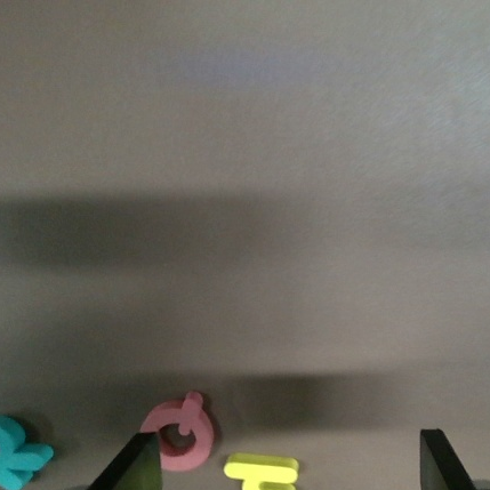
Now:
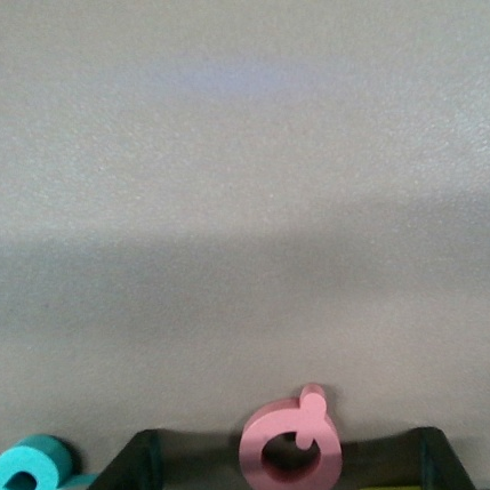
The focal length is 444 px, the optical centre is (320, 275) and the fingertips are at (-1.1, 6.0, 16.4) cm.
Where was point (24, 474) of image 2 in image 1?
out of view
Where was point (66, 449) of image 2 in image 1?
[22, 427]
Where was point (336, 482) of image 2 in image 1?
[208, 456]
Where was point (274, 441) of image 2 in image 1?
[164, 428]
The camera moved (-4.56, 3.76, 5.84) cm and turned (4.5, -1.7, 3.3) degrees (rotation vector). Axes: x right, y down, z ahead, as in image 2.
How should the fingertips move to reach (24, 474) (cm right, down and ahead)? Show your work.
In image 1: out of view, so can't triangulate
Depth ≈ 14.4 cm
Right of the camera = (x − centre x) × depth / focal length = (24 − 320) × 14.4 / 444 = -9.6 cm
Down from the camera = (y − centre y) × depth / focal length = (474 − 275) × 14.4 / 444 = 6.5 cm
From the fingertips = (right, down, depth) − fingertips = (-9.6, 6.5, 14.4) − (-1.1, 6.0, 16.4) = (-8.5, 0.5, -2.0) cm
Is that point where the fingertips would close? no
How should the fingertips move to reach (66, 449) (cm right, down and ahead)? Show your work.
In image 1: (22, 427)
Lens distortion: small
Without the rotation = (22, 427) rotated by (-4.5, 1.7, -3.3) degrees = (42, 481)
Shift in y = 481 − 449 = 32 px
Pixels from centre = 481 − 275 = 206 px
Depth = (focal length × move down − pixels from centre × move ahead) / shift = (444 × 3.76 − 206 × 5.84) / 32 = (1669.44 − 1203.04) / 32 = 466.4 / 32 = 14.6 cm
Right of the camera = (x − centre x) × depth / focal length = (66 − 320) × 14.6 / 444 = -8.4 cm
Down from the camera = (y − centre y) × depth / focal length = (449 − 275) × 14.6 / 444 = 5.7 cm
From the fingertips = (right, down, depth) − fingertips = (-8.4, 5.7, 14.6) − (-1.1, 6.0, 16.4) = (-7.3, -0.3, -1.8) cm
Is that point where the fingertips would close? no
